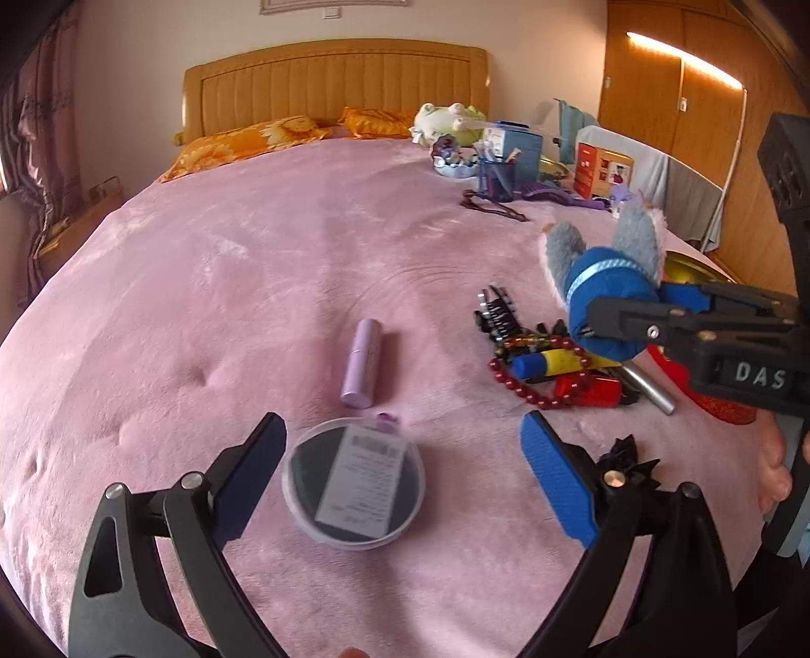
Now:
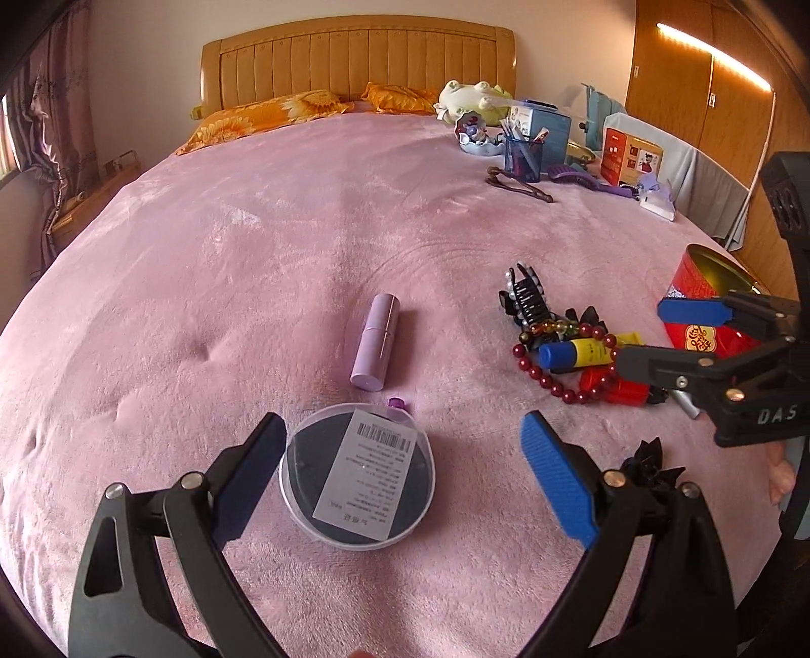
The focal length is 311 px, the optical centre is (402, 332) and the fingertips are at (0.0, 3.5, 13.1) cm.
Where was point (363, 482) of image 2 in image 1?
[359, 487]
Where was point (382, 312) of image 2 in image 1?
[368, 335]
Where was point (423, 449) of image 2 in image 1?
[412, 456]
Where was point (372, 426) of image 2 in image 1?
[364, 438]
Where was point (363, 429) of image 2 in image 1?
[356, 440]
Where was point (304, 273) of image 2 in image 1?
[293, 301]
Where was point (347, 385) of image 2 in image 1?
[339, 403]
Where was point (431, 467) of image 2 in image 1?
[420, 471]
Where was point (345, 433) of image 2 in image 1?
[340, 445]
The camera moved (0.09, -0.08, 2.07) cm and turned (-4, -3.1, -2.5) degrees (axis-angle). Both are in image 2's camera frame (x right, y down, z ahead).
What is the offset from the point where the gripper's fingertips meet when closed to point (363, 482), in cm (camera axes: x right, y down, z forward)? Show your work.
Same point in image 1: (359, 487)
Lens distortion: too large to triangulate
Depth by eye ≈ 13.1 cm
Right of the camera ≈ -1.8 cm
Down from the camera ≈ 6.9 cm
Offset = (right, down, depth) - fingertips = (-1.8, 6.9, 13.1) - (0.0, 3.5, 13.1) = (-1.8, 3.4, 0.0) cm
Would the fingertips close on that exact spot? no
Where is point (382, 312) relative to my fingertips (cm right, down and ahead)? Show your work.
Same point in image 1: (368, 335)
Lens distortion: small
Corrected for the turn = (368, 335) rotated by (4, 3.1, 2.5) degrees = (385, 312)
Parallax in x = 385 - 382 = 3 px, too small to triangulate
Depth by eye ≈ 22.5 cm
Right of the camera = (x - centre x) × depth / focal length = (382 - 402) × 22.5 / 311 = -1.4 cm
Down from the camera = (y - centre y) × depth / focal length = (312 - 332) × 22.5 / 311 = -1.4 cm
Offset = (right, down, depth) - fingertips = (-1.4, -1.4, 22.5) - (0.0, 3.5, 13.1) = (-1.4, -4.9, 9.4) cm
Would the fingertips close on that exact spot? no
